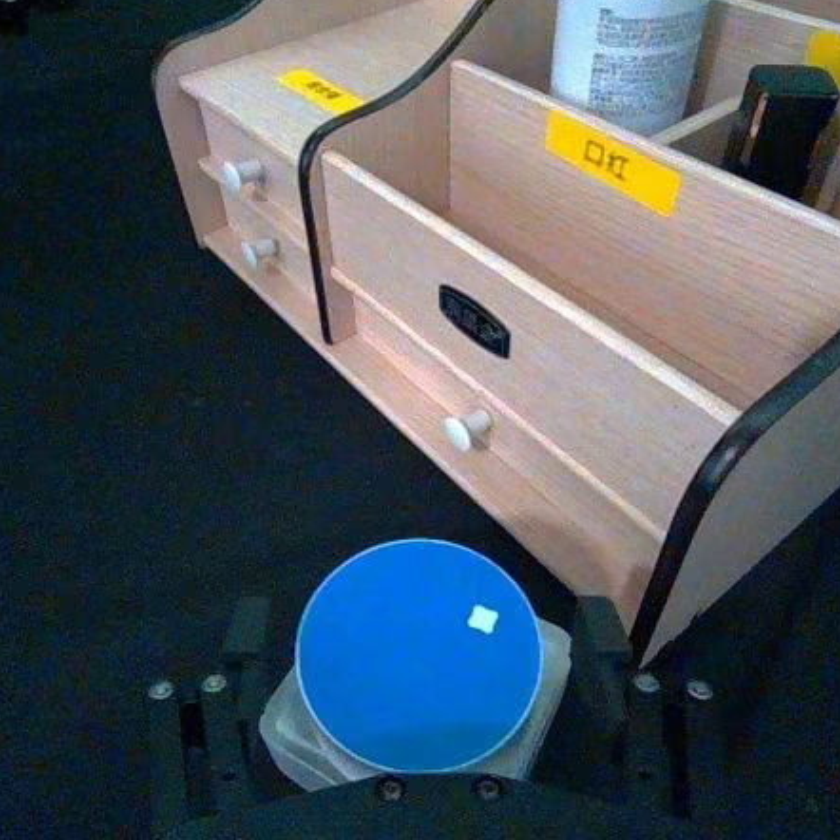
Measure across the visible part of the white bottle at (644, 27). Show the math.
Actual size ≈ 4.2 cm
Opposite edges: (559, 20), (701, 33)
Size in the image = sqrt((701 - 559)^2 + (33 - 20)^2) = 143 px
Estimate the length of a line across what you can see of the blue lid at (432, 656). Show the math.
Actual size ≈ 5.1 cm
Opposite edges: (297, 656), (540, 656)
Size in the image = 540 - 297 = 243 px
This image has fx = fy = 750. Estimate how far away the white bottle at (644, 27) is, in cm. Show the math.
Depth = focal length * actual size / size in the image = 750 * 4.2 / 143 = 22.0 cm
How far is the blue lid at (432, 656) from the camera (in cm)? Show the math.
Depth = focal length * actual size / size in the image = 750 * 5.1 / 243 = 15.7 cm
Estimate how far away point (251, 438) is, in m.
0.28
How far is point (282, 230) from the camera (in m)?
0.30
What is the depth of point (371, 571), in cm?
17.3
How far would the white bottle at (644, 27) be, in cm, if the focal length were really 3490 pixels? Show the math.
Depth = focal length * actual size / size in the image = 3490 * 4.2 / 143 = 102.5 cm
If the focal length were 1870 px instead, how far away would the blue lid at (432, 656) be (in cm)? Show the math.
Depth = focal length * actual size / size in the image = 1870 * 5.1 / 243 = 39.2 cm
